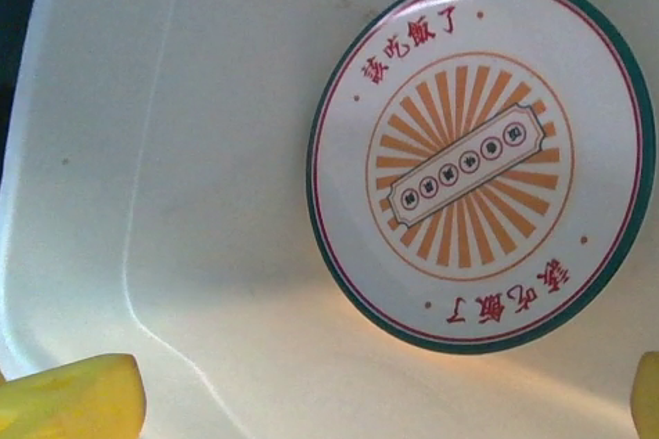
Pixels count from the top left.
**Question:** Which sideways direction, as seen in the image, moves the gripper away from the white plastic bin at (141, 119)?
(A) left
(B) right
**Answer:** B

**Question:** The orange sunburst plate at (482, 161) is where the white plastic bin at (141, 119) has to end up. Which way does it move, left or right?
(A) left
(B) right
**Answer:** B

